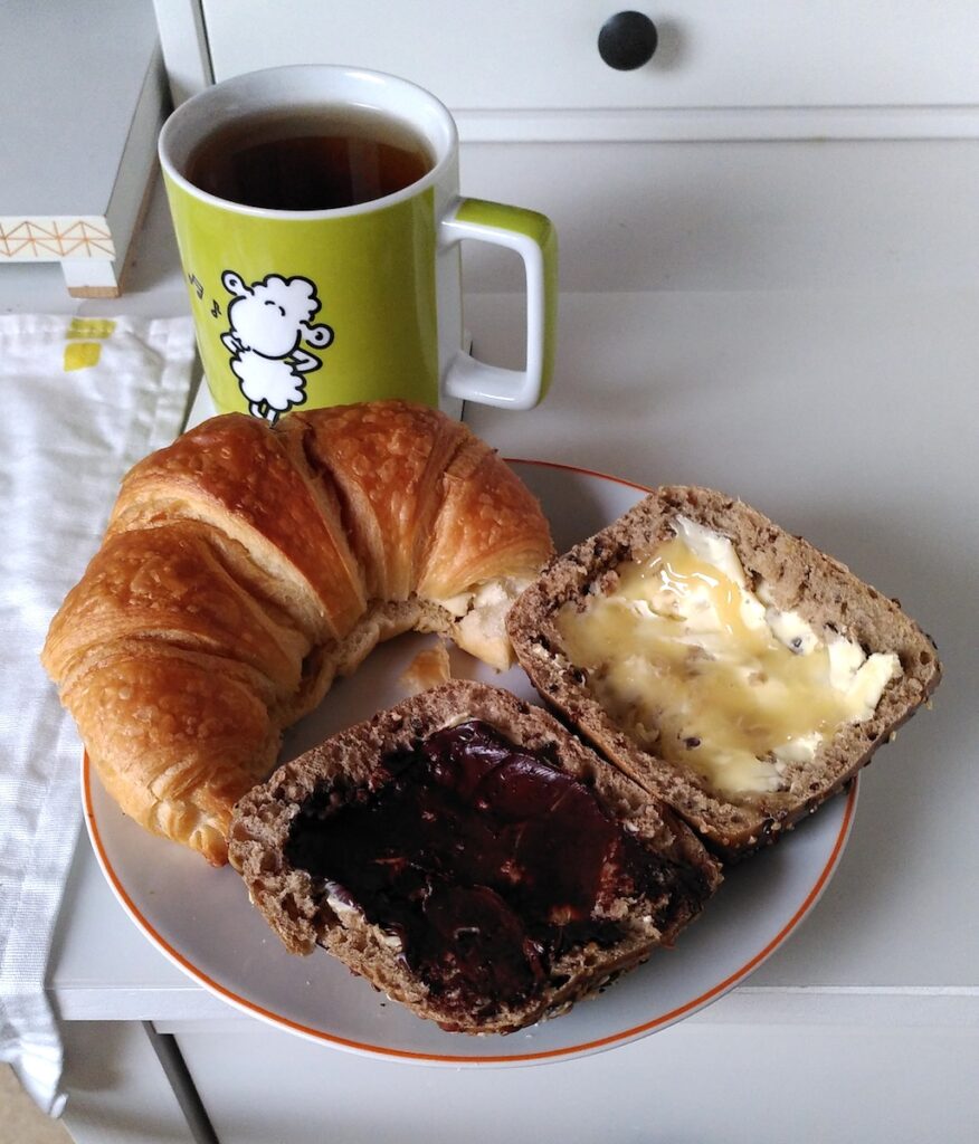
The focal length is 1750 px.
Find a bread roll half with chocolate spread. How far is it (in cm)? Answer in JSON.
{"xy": [469, 859], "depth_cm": 41.6}
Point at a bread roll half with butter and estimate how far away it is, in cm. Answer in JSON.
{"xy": [721, 663], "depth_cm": 45.9}
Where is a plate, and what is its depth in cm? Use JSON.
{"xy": [345, 999], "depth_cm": 41.8}
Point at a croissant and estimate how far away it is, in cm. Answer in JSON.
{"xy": [275, 592], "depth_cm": 47.4}
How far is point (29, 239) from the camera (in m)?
0.609
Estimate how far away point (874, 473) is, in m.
0.568
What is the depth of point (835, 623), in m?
0.465
